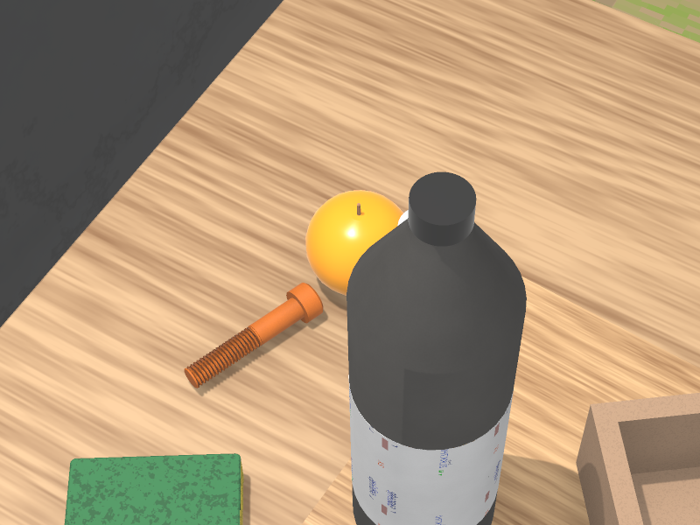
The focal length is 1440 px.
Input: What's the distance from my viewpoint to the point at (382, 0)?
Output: 114.9 centimetres
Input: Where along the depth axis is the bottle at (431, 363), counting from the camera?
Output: 67.8 centimetres
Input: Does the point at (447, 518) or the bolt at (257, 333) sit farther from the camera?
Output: the bolt at (257, 333)
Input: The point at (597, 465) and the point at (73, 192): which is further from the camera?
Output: the point at (73, 192)
